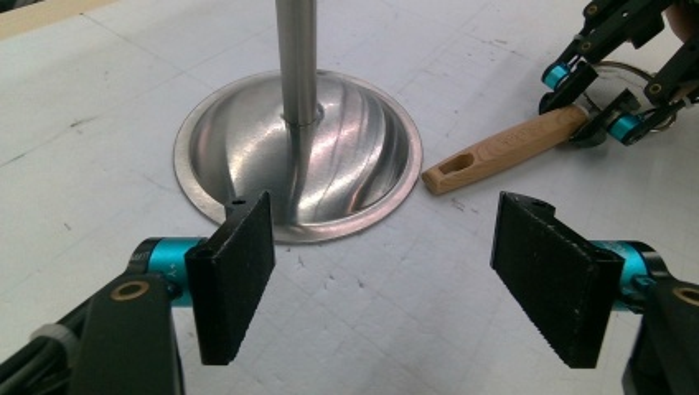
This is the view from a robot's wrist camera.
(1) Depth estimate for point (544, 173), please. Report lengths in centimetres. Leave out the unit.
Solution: 22.4
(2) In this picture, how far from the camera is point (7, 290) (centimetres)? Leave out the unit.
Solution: 15.5
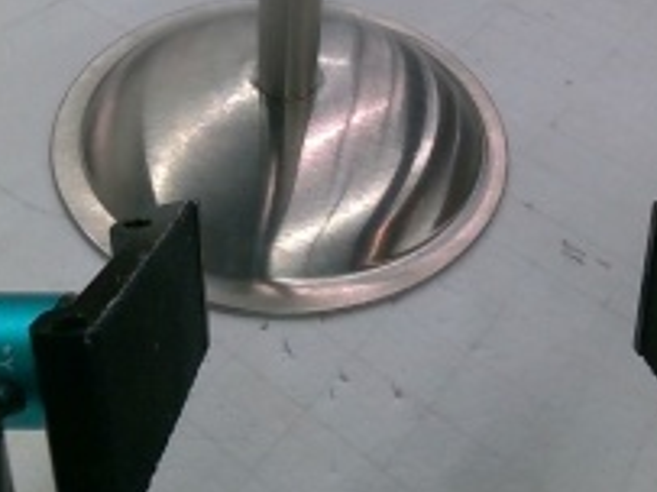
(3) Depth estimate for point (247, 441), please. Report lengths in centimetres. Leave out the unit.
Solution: 17.2
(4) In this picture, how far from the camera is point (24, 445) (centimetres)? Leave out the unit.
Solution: 16.8
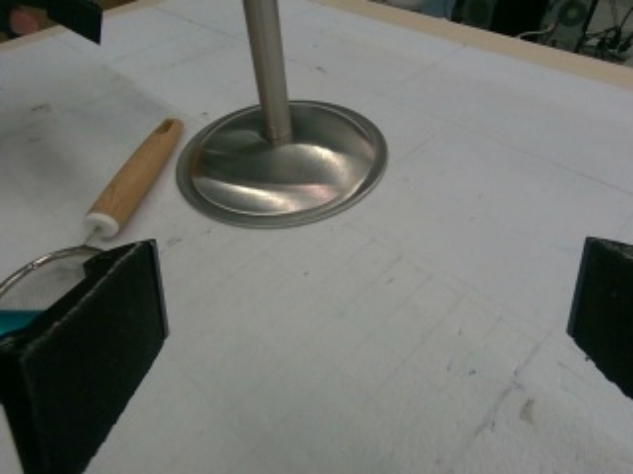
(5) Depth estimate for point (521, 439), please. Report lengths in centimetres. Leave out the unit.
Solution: 16.4
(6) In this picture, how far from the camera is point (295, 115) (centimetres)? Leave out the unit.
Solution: 33.4
